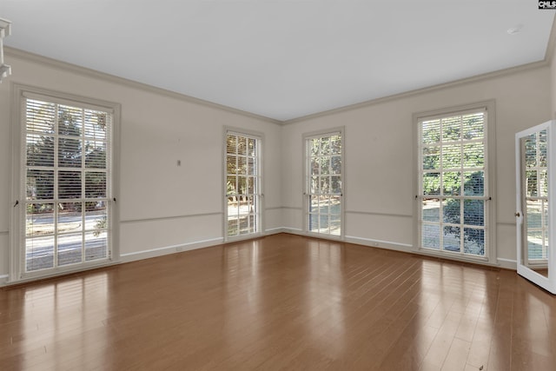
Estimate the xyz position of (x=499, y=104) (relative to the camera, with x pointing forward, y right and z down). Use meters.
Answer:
(4.24, 3.46, -1.26)

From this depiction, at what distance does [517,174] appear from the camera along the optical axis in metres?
3.87

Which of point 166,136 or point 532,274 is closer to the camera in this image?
point 532,274

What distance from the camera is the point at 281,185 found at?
295 inches

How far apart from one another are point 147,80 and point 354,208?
186 inches

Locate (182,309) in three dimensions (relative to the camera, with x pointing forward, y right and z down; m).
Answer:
(2.83, -1.00, 1.30)

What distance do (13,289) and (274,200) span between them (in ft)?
16.8

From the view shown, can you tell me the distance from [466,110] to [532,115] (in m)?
0.83

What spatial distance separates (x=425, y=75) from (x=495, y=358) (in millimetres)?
3952

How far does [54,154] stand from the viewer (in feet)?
12.7

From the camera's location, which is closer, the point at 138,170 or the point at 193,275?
the point at 193,275

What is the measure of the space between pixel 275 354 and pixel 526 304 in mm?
2813

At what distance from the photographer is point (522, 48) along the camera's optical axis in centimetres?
351

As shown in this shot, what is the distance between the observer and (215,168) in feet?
19.2

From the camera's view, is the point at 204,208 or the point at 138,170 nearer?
the point at 138,170

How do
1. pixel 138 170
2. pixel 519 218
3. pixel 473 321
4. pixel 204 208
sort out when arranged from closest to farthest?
pixel 473 321 < pixel 519 218 < pixel 138 170 < pixel 204 208

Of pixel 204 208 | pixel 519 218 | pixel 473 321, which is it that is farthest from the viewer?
pixel 204 208

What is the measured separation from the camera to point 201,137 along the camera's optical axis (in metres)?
5.64

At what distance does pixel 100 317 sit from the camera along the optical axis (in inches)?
105

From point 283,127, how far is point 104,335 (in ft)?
20.1

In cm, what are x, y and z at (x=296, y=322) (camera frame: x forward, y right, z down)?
(251, 17, 127)

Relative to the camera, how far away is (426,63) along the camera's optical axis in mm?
3959

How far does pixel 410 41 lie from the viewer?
3330mm
